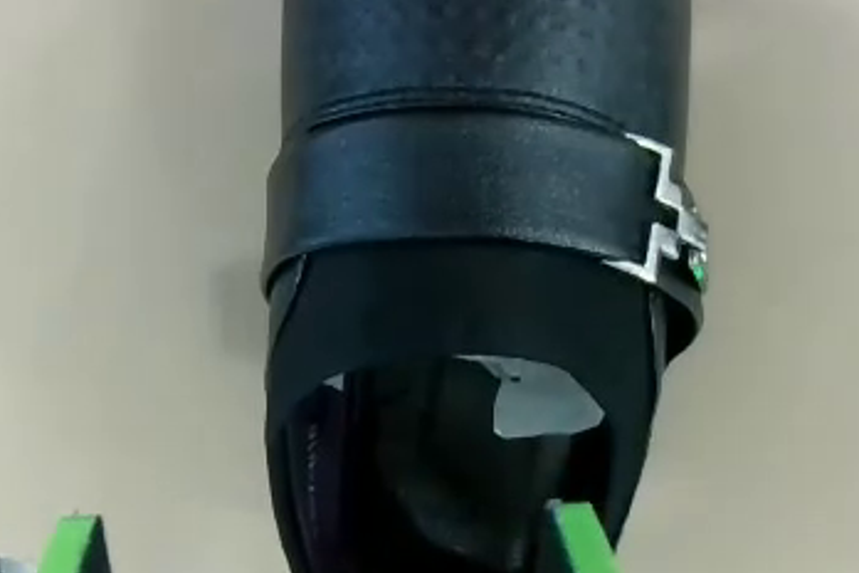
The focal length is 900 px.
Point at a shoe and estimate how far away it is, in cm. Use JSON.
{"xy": [485, 45], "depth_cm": 14.2}
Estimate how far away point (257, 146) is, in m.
0.231
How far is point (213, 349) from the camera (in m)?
0.257
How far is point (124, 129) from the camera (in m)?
0.236
